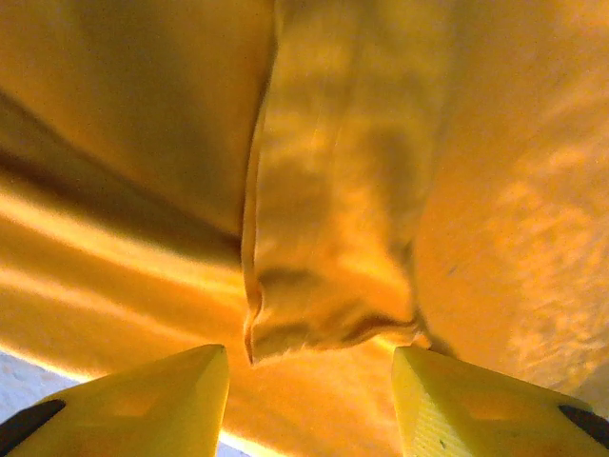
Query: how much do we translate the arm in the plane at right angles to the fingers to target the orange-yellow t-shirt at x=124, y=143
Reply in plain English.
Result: The move is 4.5 cm to the left and 5.0 cm up.
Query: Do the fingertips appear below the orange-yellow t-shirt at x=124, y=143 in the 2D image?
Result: Yes.
